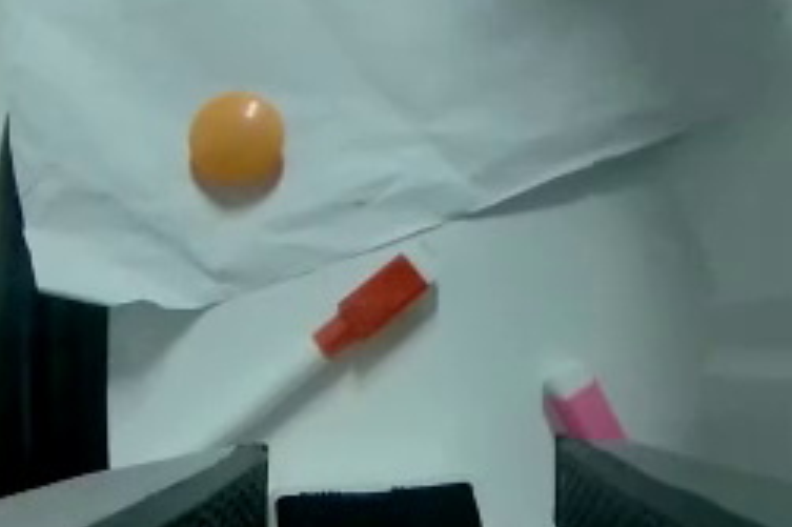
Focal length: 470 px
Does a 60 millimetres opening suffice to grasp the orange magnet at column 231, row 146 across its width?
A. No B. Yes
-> B. Yes
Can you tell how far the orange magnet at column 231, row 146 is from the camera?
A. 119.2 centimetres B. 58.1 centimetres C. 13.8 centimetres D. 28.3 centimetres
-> C. 13.8 centimetres
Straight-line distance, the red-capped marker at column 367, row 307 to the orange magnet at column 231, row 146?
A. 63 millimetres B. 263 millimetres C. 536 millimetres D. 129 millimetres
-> A. 63 millimetres
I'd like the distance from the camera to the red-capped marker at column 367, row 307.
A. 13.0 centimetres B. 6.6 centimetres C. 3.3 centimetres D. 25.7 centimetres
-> A. 13.0 centimetres
